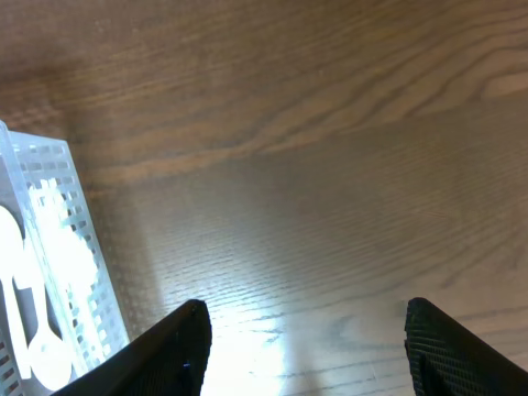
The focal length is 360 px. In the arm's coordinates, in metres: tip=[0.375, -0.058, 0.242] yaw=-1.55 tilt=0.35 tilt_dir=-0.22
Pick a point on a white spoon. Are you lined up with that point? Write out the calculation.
White spoon: pixel (0, 243)
Spot straight below the gripper: (279, 209)
Error right in the picture ≈ -0.257 m
Error up in the picture ≈ -0.030 m
Picture right, in the arm's axes = (cos(yaw), sin(yaw)) = (cos(-1.55), sin(-1.55)) = (0.021, -1.000)
Picture up, in the arm's axes = (-sin(yaw), cos(yaw)) = (1.000, 0.021)
Move = error right × picture right + error up × picture up = -0.257 × (0.021, -1.000) + (-0.030) × (1.000, 0.021) = (-0.035, 0.256) m
Target = tip + move = (0.375, -0.058) + (-0.035, 0.256) = (0.340, 0.198) m
Distance to move = √((-0.035)² + 0.256²) = 0.258 m
Lined up (within 0.02 m)? 0.258 ≥ 0.02, so no
